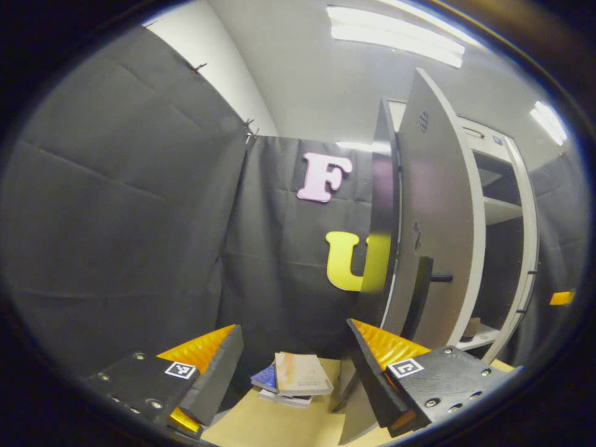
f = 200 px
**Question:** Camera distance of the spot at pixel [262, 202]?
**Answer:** 1.038 m

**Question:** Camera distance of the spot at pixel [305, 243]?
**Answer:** 0.998 m

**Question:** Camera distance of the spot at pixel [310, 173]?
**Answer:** 1.086 m

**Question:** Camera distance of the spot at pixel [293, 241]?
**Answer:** 0.997 m

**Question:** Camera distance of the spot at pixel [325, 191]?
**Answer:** 1.062 m

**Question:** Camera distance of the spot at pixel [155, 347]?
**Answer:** 0.464 m

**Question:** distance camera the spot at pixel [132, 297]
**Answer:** 0.440 m

